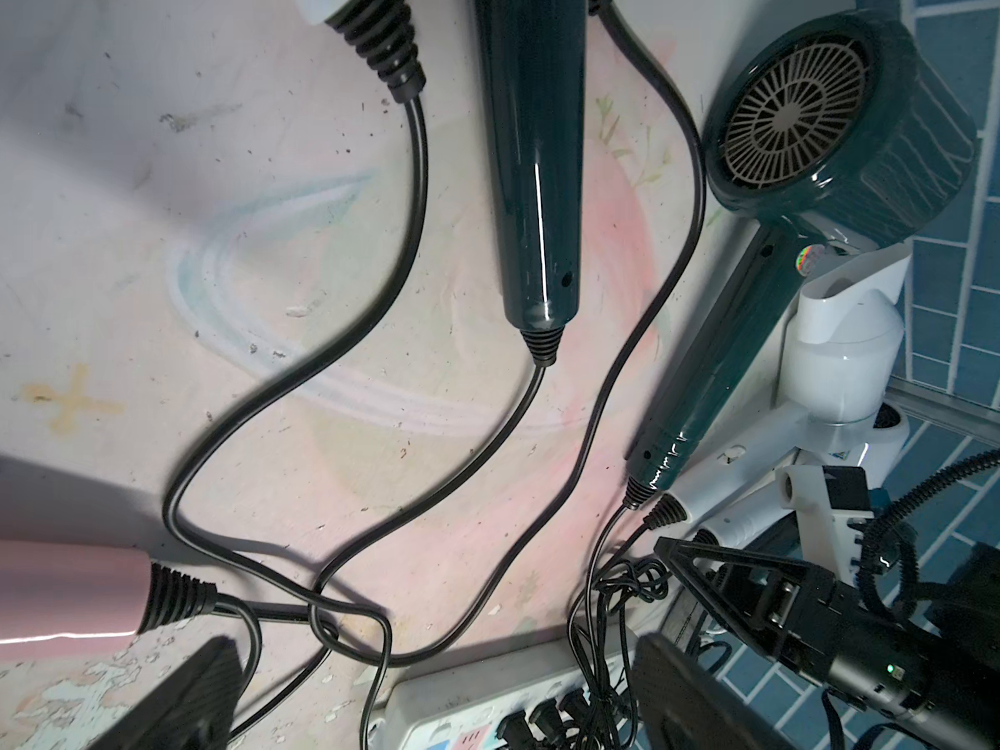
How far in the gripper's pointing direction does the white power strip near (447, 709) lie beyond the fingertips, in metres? approx. 0.107 m
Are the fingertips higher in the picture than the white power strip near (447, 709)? yes
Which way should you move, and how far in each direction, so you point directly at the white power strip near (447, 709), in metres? 0.005 m right, 0.219 m down
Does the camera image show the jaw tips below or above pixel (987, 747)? above
